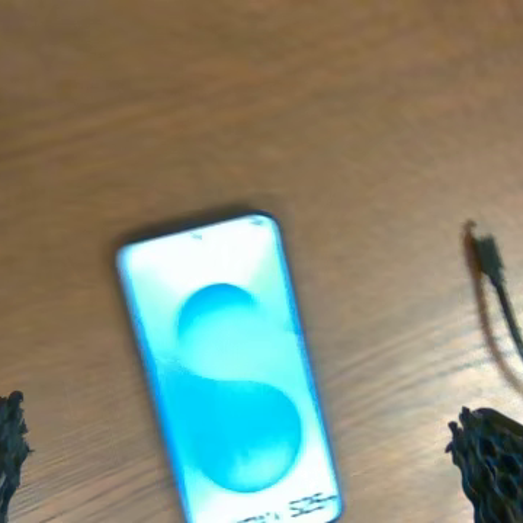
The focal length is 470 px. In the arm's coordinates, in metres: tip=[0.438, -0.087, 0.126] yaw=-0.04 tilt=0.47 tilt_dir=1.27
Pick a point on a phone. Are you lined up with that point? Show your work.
Phone: pixel (205, 276)
Spot straight below the gripper: (212, 331)
Offset right in the picture ≈ -0.004 m
Offset up in the picture ≈ 0.026 m
Picture right, in the arm's axes = (cos(yaw), sin(yaw)) = (cos(-0.04), sin(-0.04)) = (0.999, -0.040)
Picture up, in the arm's axes = (-sin(yaw), cos(yaw)) = (0.040, 0.999)
Move = offset right × picture right + offset up × picture up = -0.004 × (0.999, -0.040) + 0.026 × (0.040, 0.999) = (-0.003, 0.026) m
Goal = tip + move = (0.438, -0.087) + (-0.003, 0.026) = (0.435, -0.061) m
Distance to move = √((-0.003)² + 0.026²) = 0.026 m
Lined up (within 0.02 m)? 0.026 ≥ 0.02, so no
